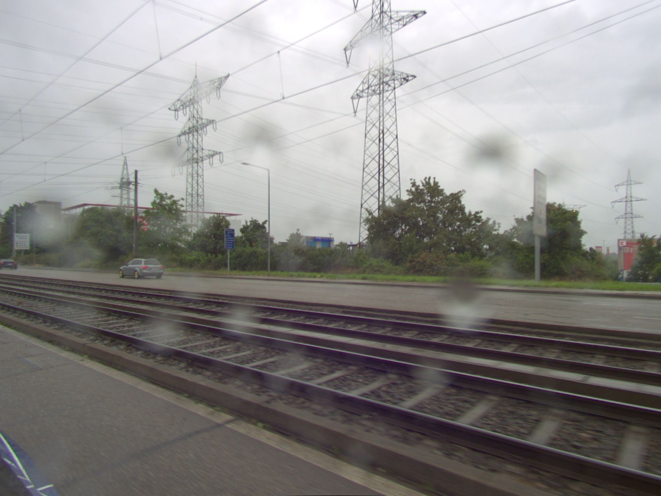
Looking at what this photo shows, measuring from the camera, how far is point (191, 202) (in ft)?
235

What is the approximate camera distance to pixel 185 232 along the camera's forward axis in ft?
164

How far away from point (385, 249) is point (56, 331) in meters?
28.0

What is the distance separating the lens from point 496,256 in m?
39.7

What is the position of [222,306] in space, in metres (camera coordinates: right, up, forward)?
(-3.51, -1.84, 13.41)

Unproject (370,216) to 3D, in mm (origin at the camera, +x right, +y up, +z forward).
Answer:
(3658, 2754, 37083)

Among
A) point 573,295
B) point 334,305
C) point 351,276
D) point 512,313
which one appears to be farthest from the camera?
point 351,276

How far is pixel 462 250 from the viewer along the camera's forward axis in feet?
118

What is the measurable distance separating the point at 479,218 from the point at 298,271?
16.7 metres

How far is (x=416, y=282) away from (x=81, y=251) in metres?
55.2

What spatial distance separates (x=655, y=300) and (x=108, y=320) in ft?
59.7

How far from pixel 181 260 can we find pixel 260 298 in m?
32.5

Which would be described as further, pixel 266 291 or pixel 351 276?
pixel 351 276

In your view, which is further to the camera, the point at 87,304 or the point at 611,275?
the point at 611,275

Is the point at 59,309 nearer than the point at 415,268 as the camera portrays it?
Yes

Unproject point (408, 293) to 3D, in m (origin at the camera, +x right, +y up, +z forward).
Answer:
(3.51, -1.98, 18.49)

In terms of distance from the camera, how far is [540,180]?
20.9 m

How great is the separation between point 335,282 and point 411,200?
12.7 m

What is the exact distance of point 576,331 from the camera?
7.75 meters

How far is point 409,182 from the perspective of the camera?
123 ft

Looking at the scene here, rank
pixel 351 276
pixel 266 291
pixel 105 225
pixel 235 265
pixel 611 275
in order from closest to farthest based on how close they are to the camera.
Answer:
pixel 266 291
pixel 611 275
pixel 351 276
pixel 235 265
pixel 105 225

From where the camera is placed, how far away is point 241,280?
3033cm

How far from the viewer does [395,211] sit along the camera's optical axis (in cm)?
3665
